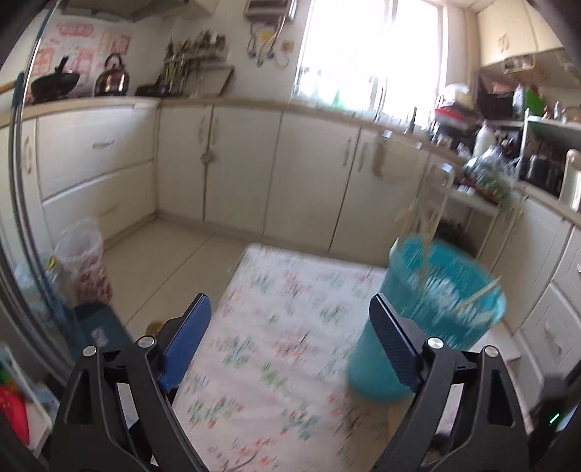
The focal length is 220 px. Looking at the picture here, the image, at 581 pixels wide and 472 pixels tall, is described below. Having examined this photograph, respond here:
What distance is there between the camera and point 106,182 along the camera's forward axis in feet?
2.597

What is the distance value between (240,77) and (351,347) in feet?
5.601

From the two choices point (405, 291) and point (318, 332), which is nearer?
point (405, 291)

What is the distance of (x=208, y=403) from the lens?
0.162 meters

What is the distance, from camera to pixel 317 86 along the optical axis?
4.289 feet

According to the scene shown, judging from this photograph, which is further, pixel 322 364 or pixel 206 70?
pixel 206 70

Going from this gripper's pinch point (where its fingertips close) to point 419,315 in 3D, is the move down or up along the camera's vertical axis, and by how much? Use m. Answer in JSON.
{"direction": "down", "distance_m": 0.021}

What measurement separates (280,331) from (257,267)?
5.33 inches

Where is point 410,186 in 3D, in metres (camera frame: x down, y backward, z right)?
(-0.243, -0.959, 0.593)

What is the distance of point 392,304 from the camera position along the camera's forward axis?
0.158 meters

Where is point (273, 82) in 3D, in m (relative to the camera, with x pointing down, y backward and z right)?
(-1.080, -1.293, -0.111)

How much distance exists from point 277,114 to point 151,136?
0.737m

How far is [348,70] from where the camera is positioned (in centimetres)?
122.5

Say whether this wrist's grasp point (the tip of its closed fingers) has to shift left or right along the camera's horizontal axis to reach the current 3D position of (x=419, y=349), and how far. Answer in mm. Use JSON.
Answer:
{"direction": "right", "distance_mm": 49}

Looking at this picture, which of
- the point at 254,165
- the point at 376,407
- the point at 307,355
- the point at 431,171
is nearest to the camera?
the point at 376,407

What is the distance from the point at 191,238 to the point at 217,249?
187 mm

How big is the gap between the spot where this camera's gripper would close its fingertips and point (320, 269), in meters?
0.285

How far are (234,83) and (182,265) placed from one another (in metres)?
1.295

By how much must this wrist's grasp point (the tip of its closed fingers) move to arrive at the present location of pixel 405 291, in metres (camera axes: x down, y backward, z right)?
(0.005, -0.014, 0.085)

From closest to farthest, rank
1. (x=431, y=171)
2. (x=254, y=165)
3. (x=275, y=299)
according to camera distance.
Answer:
(x=275, y=299), (x=431, y=171), (x=254, y=165)

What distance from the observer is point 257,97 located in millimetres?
1348

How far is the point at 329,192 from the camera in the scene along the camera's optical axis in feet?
3.457

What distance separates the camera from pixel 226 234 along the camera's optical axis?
4.127ft

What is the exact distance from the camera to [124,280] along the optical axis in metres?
0.787

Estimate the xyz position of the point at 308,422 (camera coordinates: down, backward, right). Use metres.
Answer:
(0.184, -0.164, 0.018)

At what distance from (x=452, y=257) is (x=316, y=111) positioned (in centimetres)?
91.6

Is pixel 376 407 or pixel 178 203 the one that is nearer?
pixel 376 407
